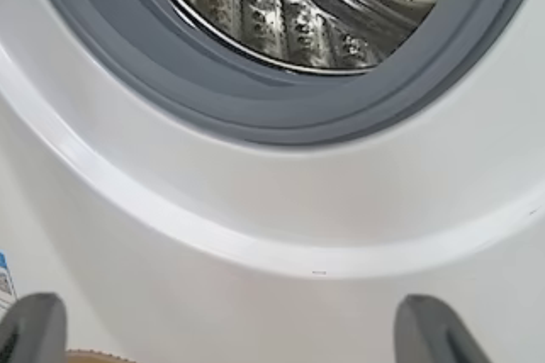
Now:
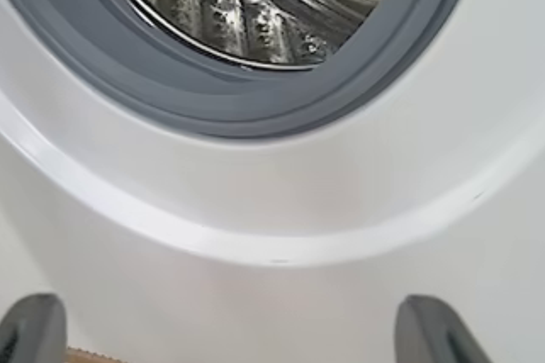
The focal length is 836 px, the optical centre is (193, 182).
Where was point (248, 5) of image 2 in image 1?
[288, 5]
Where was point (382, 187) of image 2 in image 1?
[429, 200]
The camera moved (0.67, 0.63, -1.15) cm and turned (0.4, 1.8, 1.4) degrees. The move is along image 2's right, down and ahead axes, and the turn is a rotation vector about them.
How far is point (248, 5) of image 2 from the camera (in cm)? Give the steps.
Same point in image 1: (288, 5)
Lens distortion: small
With the camera's turn undone = (288, 5) rotated by (-0.4, -1.8, -1.4) degrees = (257, 10)
Disparity in x = 257 − 248 = 9 px, too small to triangulate
Estimated depth ≈ 67.9 cm
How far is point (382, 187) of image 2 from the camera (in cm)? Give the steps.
Same point in image 1: (429, 200)
Lens distortion: small
With the camera's turn undone = (429, 200) rotated by (-0.4, -1.8, -1.4) degrees = (401, 200)
Disparity in x = 401 − 382 = 19 px
Pixels from centre = 401 − 193 = 208 px
Depth = (focal length × move right − pixels from centre × move ahead) / disparity = (836 × 0.67 − 208 × (-1.15)) / 19 = (560.12 − (-239.2)) / 19 = 799.32 / 19 = 42.1 cm
